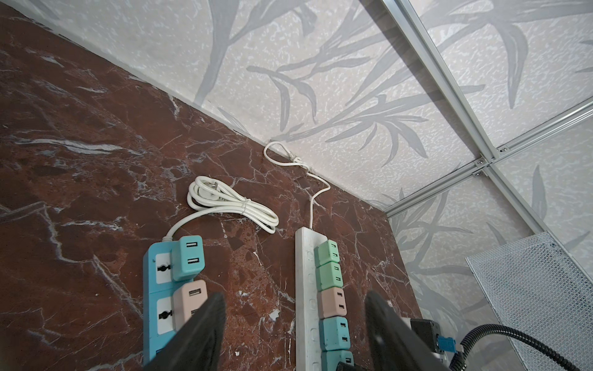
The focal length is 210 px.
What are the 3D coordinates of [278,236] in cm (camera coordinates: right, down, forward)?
(-3.6, 10.3, 44.2)

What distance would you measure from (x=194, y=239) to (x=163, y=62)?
38.1cm

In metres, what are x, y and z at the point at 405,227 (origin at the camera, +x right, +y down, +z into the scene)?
(0.450, 0.164, 0.847)

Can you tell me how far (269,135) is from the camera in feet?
1.93

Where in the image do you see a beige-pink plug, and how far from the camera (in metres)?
[189, 300], 0.221 metres

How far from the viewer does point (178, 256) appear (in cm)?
24.2

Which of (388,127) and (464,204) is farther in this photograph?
(464,204)

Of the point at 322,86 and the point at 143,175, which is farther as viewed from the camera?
the point at 322,86

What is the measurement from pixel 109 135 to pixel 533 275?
915 mm

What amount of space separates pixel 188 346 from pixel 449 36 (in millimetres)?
613

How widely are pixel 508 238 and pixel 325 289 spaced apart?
24.25 inches

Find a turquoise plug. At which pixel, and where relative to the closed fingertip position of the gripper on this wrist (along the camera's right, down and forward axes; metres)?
(187, 258), offset (-0.123, 0.029, 0.144)

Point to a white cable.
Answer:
(231, 206)

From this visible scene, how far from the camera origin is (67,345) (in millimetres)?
204

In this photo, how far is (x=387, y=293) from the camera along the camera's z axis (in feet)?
1.96

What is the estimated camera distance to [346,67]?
1.539 ft

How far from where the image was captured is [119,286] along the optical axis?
24.8 centimetres

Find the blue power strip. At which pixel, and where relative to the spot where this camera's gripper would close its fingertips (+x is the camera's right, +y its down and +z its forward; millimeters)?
[149, 321], offset (-159, 89, 133)

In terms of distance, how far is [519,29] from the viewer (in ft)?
1.42

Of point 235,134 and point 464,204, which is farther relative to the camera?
point 464,204

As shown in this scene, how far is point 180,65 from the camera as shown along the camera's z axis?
440 millimetres
